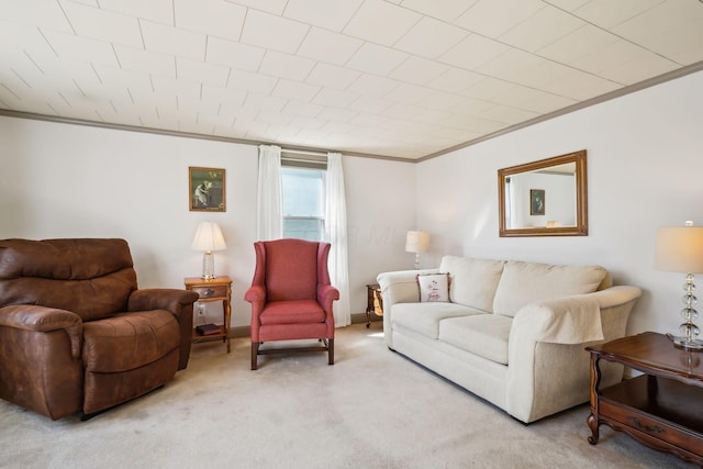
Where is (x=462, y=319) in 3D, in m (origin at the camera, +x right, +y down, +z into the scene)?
(0.90, 0.69, 2.76)

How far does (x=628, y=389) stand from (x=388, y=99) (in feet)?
8.53

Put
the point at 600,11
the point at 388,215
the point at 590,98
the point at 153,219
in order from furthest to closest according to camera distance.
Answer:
1. the point at 388,215
2. the point at 153,219
3. the point at 590,98
4. the point at 600,11

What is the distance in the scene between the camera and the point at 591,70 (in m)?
2.33

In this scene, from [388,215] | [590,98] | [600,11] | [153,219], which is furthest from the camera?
[388,215]

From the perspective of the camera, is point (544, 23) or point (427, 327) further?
point (427, 327)

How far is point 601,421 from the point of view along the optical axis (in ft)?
6.31

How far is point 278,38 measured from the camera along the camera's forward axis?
197 cm

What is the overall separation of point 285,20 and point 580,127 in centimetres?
260

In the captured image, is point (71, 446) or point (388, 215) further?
point (388, 215)

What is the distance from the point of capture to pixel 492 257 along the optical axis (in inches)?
150

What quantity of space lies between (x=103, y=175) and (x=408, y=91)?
3.09 metres

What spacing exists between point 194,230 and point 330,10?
288 cm

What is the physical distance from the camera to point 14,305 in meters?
2.25

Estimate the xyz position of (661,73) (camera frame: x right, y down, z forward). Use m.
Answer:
(2.16, -1.12, 2.36)

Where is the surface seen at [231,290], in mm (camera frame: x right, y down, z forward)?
(-1358, 632, 3840)

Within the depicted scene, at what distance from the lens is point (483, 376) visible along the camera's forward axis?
2.37 m

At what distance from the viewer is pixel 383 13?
1.75 m

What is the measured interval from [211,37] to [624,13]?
7.24ft

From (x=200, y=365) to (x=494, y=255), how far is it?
3.20 m

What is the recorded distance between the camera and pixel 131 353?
233 centimetres

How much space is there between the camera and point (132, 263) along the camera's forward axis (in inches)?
129
